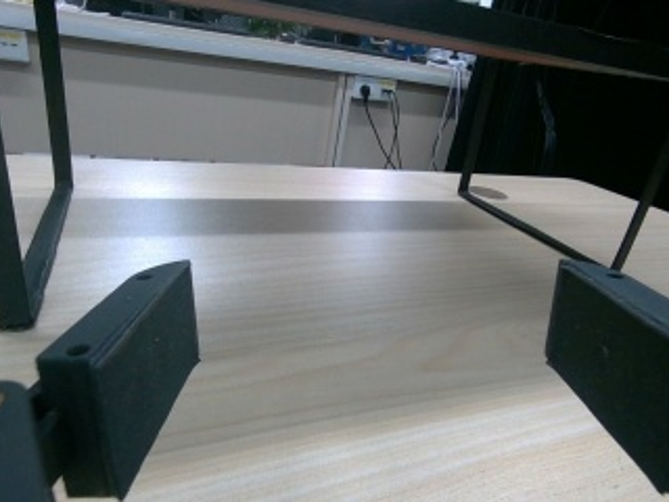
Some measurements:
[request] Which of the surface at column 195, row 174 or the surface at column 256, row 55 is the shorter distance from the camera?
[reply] surface at column 195, row 174
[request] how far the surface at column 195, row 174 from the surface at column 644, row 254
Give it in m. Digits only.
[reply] 0.441
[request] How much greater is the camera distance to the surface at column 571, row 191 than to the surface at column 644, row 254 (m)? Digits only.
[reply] 0.228
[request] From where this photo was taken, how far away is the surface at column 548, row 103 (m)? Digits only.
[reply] 1.399
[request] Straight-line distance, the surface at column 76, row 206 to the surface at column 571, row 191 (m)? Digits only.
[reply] 0.620
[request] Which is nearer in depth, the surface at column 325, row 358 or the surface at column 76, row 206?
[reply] surface at column 325, row 358
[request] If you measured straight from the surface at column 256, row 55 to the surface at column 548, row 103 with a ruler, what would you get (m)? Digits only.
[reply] 0.907
